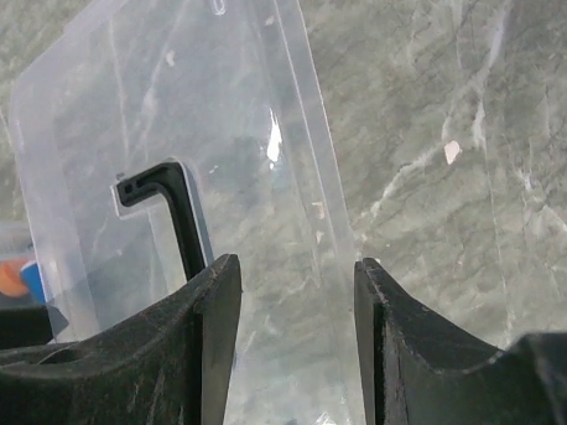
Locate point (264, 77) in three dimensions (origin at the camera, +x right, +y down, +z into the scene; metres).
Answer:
(-0.011, -0.079, 0.286)

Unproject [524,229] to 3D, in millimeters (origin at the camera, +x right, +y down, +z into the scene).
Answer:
(112, 8, 218)

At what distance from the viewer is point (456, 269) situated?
23.4cm

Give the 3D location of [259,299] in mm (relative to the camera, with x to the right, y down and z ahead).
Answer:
(-14, 52, 295)

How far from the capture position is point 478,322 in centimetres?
23.0

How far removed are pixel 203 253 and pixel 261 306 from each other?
118mm

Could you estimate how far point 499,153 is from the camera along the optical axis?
0.222 m

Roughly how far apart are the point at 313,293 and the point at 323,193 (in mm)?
56

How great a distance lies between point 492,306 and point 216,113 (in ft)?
0.634

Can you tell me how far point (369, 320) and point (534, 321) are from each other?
15.2 centimetres

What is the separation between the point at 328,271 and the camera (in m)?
0.271

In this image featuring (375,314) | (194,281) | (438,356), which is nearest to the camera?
(438,356)

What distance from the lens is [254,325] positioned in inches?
11.70

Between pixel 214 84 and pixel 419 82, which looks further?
pixel 214 84

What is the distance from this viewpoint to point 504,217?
8.75 inches

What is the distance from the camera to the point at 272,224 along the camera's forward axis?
0.943ft

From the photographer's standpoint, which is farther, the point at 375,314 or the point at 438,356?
the point at 375,314

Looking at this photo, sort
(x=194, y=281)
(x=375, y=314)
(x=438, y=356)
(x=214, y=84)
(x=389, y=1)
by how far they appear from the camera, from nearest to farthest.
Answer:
1. (x=438, y=356)
2. (x=375, y=314)
3. (x=194, y=281)
4. (x=389, y=1)
5. (x=214, y=84)

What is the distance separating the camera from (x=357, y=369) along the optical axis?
264 mm

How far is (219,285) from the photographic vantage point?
0.391ft

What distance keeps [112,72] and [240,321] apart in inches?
7.80

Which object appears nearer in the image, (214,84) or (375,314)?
(375,314)

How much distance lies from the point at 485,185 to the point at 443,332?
160 millimetres
